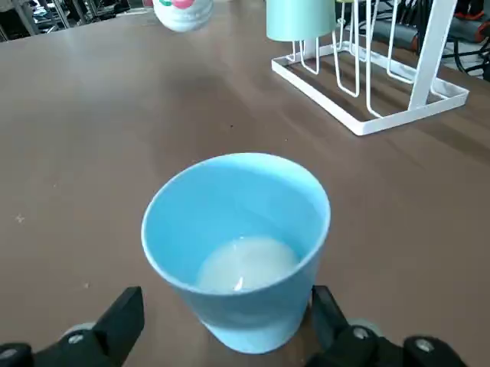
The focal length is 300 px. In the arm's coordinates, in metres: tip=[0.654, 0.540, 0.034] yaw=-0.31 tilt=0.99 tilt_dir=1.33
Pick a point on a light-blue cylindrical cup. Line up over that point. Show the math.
Light-blue cylindrical cup: at (228, 198)
Spot straight below the gripper: (229, 288)
Gap right in the picture ≈ 0.004 m
Gap up in the picture ≈ 0.035 m
Picture right, in the arm's axes = (cos(yaw), sin(yaw)) = (cos(-0.31), sin(-0.31)) = (0.952, -0.305)
Picture up, in the arm's axes = (-sin(yaw), cos(yaw)) = (0.305, 0.952)
Move = gap right × picture right + gap up × picture up = 0.004 × (0.952, -0.305) + 0.035 × (0.305, 0.952) = (0.014, 0.032) m
New position = tip + move = (0.654, 0.540) + (0.014, 0.032) = (0.668, 0.572) m
Distance to move = √(0.014² + 0.032²) = 0.035 m
Already lined up (within 0.02 m)? 0.035 ≥ 0.02, so no
